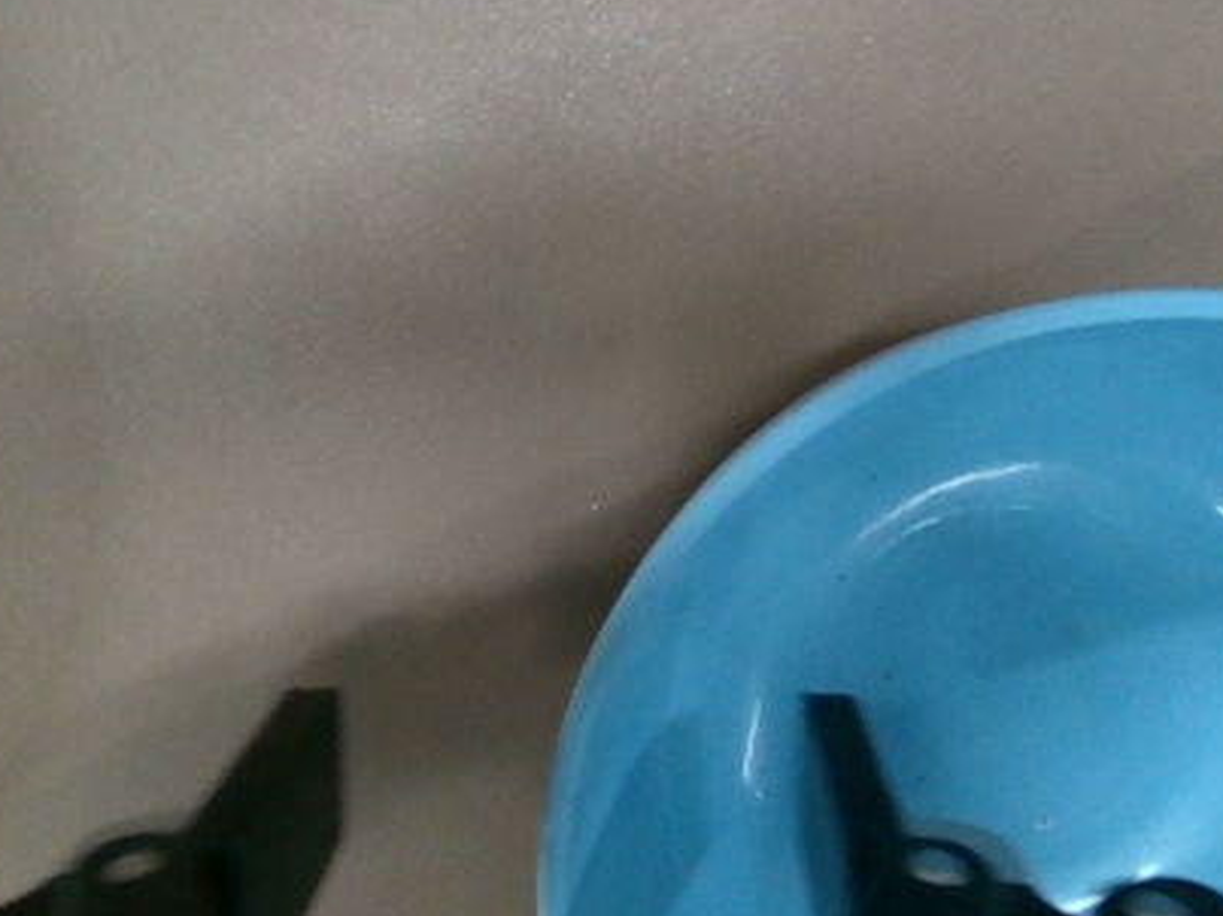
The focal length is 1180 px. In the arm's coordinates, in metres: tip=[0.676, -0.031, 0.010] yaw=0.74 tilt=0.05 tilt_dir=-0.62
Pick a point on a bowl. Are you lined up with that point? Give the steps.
Bowl: at (1182, 562)
Spot straight below the gripper: (569, 748)
Gap right in the picture ≈ 0.084 m
Gap up in the picture ≈ 0.026 m
Picture right, in the arm's axes = (cos(yaw), sin(yaw)) = (cos(0.74), sin(0.74)) = (0.738, 0.674)
Picture up, in the arm's axes = (-sin(yaw), cos(yaw)) = (-0.674, 0.738)
Move = gap right × picture right + gap up × picture up = 0.084 × (0.738, 0.674) + 0.026 × (-0.674, 0.738) = (0.044, 0.076) m
New position = tip + move = (0.676, -0.031) + (0.044, 0.076) = (0.720, 0.045) m
Distance to move = √(0.044² + 0.076²) = 0.088 m
Lined up (within 0.02 m)? 0.088 ≥ 0.02, so no
